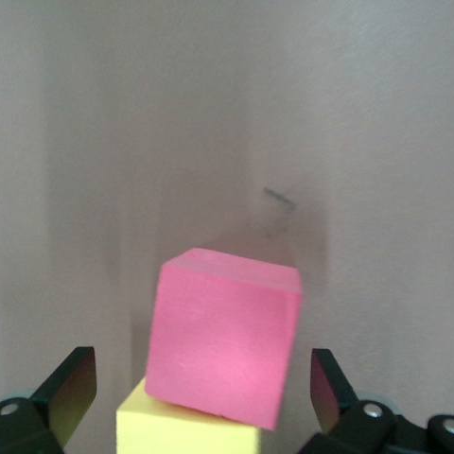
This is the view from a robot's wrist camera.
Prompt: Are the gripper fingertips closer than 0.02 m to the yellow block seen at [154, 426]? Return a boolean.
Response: false

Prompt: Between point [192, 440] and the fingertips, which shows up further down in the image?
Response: point [192, 440]

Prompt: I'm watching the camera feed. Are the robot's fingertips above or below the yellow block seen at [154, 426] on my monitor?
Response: above

